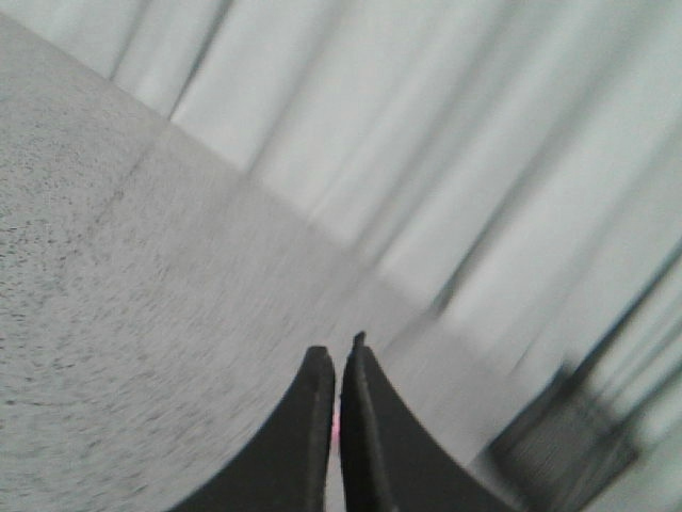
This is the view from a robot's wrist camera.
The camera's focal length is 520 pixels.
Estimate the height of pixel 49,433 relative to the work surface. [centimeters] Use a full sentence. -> Relative to the work surface, the height of pixel 49,433 is 0.0 centimetres.
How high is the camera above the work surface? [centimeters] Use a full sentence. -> The camera is 16.2 centimetres above the work surface.
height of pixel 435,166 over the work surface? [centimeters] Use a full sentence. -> Relative to the work surface, the height of pixel 435,166 is 14.8 centimetres.
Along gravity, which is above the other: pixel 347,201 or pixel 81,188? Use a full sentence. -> Of pixel 347,201 and pixel 81,188, pixel 347,201 is higher.
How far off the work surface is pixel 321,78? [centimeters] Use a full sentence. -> Pixel 321,78 is 14.4 centimetres above the work surface.
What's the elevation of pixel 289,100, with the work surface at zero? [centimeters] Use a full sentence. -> Pixel 289,100 is 10.3 centimetres above the work surface.
